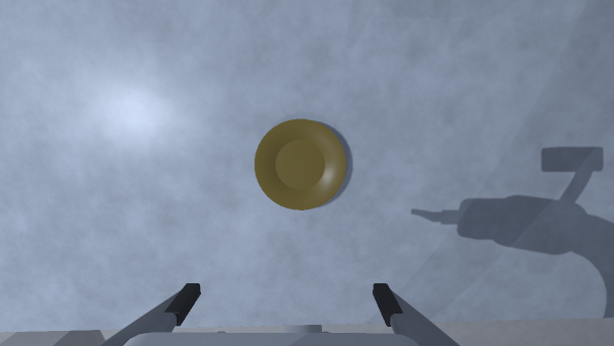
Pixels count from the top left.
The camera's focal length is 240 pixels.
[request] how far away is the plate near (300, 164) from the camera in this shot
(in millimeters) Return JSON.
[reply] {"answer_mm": 384}
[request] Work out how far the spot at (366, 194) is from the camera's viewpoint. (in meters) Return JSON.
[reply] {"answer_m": 0.399}
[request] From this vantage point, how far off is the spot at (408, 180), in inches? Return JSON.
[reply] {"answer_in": 15.6}
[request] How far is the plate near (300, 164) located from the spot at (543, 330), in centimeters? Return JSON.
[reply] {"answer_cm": 173.8}
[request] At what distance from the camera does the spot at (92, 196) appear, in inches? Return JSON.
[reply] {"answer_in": 15.4}
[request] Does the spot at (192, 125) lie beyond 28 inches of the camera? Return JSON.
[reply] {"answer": false}
